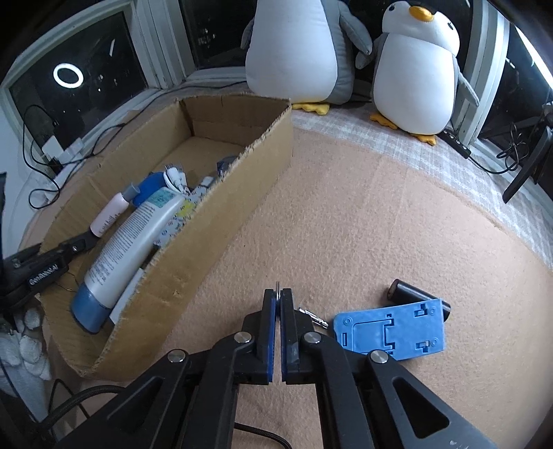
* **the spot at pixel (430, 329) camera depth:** 103 millimetres
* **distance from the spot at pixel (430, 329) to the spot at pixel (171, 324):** 176 millimetres
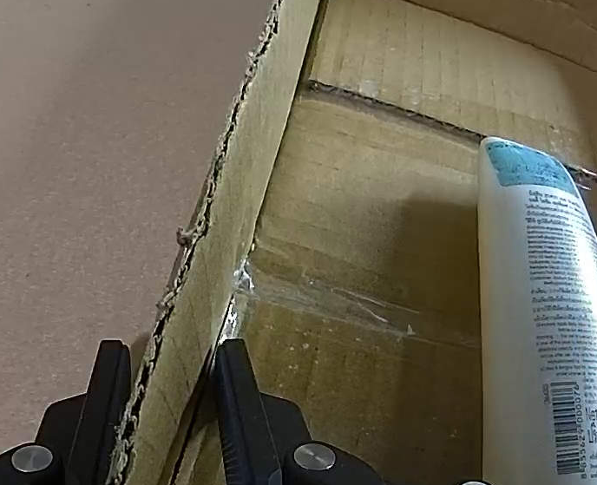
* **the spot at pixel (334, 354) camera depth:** 141 millimetres
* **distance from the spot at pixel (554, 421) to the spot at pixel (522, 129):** 128 millimetres
